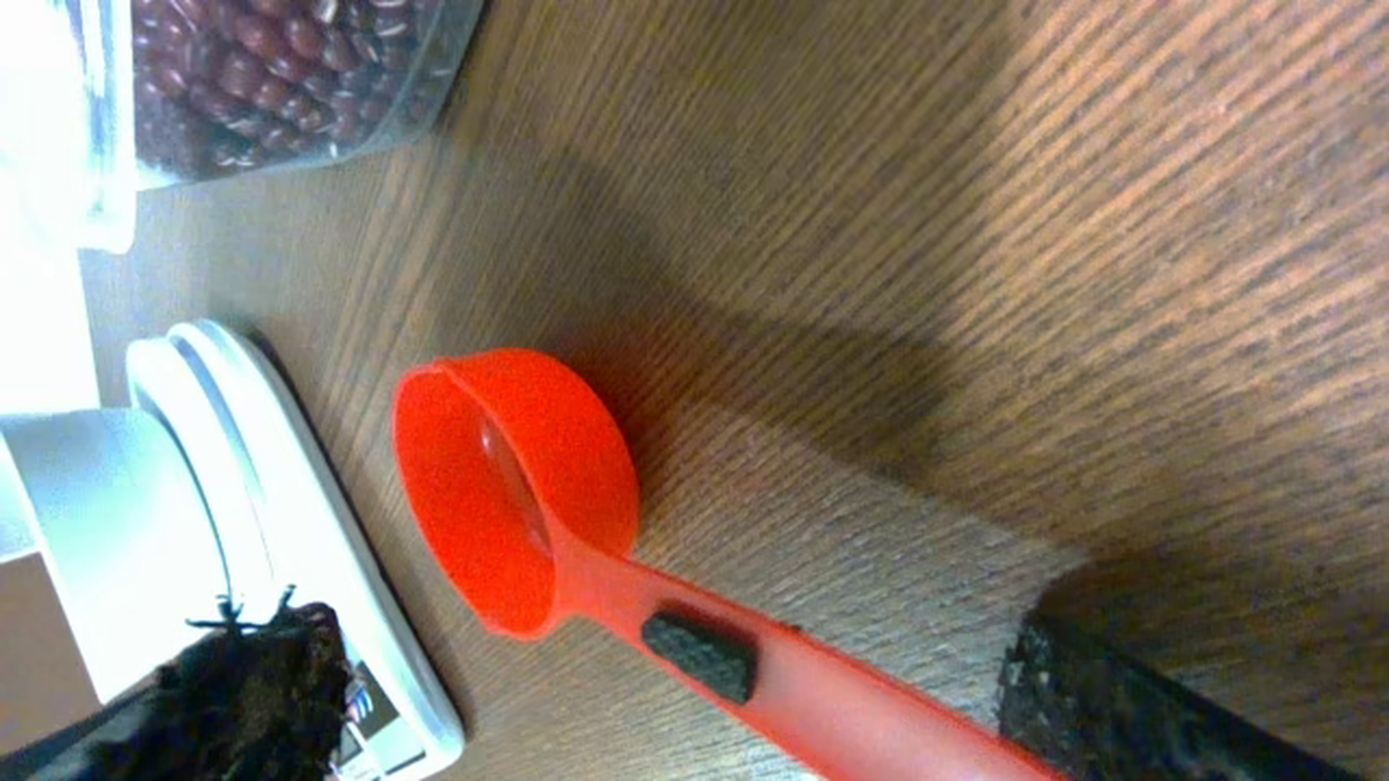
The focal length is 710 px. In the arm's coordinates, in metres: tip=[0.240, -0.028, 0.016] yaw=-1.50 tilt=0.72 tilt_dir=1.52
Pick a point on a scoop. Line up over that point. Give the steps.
Scoop: at (524, 541)
Where the gripper would land: (819, 545)
Gap right in the picture ≈ -0.067 m
Gap up in the picture ≈ -0.021 m
Picture right, in the arm's axes = (cos(yaw), sin(yaw)) = (cos(-1.50), sin(-1.50)) = (0.071, -0.997)
Picture up, in the arm's axes = (-sin(yaw), cos(yaw)) = (0.997, 0.071)
Move = gap right · picture right + gap up · picture up = -0.067 · (0.071, -0.997) + (-0.021) · (0.997, 0.071) = (-0.026, 0.065) m
New position = tip + move = (0.240, -0.028) + (-0.026, 0.065) = (0.214, 0.037) m
Distance to move = √((-0.026)² + 0.065²) = 0.070 m
Lined up before the move (within 0.02 m)? 0.070 ≥ 0.02, so no
